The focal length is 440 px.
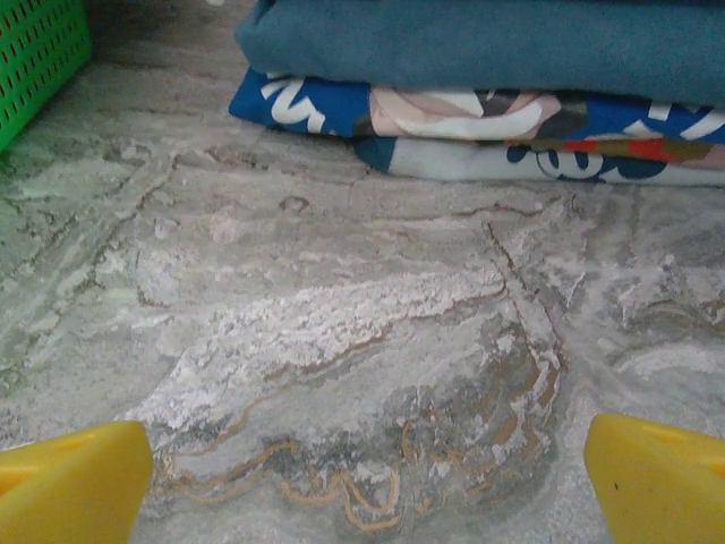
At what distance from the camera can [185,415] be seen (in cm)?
15.5

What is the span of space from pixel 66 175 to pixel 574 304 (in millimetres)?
260

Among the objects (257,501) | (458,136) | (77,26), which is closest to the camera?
(257,501)

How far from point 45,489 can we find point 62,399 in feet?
0.36

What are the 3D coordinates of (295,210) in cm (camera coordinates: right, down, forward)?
(-3.4, -3.1, 21.9)

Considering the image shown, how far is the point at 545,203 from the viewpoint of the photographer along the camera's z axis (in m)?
0.23

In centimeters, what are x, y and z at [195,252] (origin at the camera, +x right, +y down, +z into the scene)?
(-7.7, -0.9, 20.1)

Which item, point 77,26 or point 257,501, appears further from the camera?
point 77,26

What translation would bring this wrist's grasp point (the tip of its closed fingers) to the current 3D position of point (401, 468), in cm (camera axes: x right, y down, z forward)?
(1.1, 2.9, 5.2)

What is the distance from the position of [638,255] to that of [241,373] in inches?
7.24

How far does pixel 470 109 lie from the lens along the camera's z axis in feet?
0.62

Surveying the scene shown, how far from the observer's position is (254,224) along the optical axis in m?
0.21

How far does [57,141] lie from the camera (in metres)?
0.25

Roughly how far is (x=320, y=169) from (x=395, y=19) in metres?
0.09

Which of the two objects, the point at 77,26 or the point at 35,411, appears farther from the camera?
the point at 77,26

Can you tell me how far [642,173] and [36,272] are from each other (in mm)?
292

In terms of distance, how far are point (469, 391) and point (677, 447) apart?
0.295ft

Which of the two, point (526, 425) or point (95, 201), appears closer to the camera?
point (526, 425)

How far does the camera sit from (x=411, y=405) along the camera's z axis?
158 mm

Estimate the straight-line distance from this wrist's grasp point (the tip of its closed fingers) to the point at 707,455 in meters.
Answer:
0.06

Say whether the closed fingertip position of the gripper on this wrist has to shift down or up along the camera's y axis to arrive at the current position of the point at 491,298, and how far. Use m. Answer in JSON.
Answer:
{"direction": "up", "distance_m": 0.024}

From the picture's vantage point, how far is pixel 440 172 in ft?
0.75

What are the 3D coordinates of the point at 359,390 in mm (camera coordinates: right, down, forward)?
(-2, 43, 162)

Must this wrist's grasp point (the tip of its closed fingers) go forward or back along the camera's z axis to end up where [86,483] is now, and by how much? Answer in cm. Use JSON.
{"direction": "back", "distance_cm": 1.8}

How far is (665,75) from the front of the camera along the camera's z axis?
15.2 centimetres

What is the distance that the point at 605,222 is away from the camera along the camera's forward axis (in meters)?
0.22

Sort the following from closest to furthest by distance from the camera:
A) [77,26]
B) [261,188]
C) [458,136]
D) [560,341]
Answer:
[560,341], [458,136], [261,188], [77,26]
